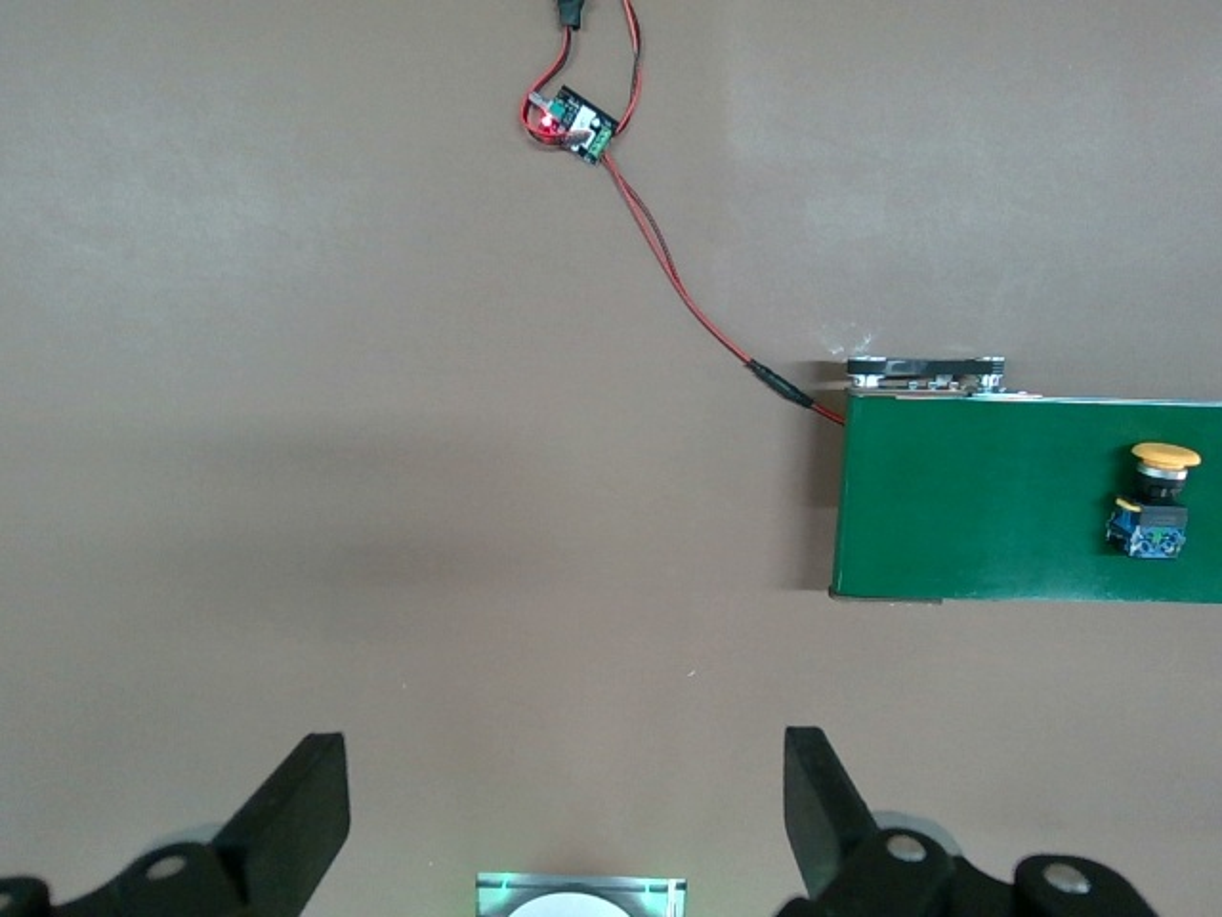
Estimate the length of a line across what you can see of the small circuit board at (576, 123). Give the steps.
Physical size ≈ 5.0 cm
Edges: (548, 104), (606, 144)
Apparent size = √((606 - 548)² + (144 - 104)²) = 70 px
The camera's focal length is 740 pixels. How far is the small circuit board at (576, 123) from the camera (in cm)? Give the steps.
Depth = focal length × physical size / apparent size = 740 × 5.0 / 70 = 52.9 cm
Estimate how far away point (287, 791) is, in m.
0.12
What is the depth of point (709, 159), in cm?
54.8
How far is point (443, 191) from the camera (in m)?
0.55
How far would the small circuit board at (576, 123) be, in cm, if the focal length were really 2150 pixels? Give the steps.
Depth = focal length × physical size / apparent size = 2150 × 5.0 / 70 = 153.6 cm
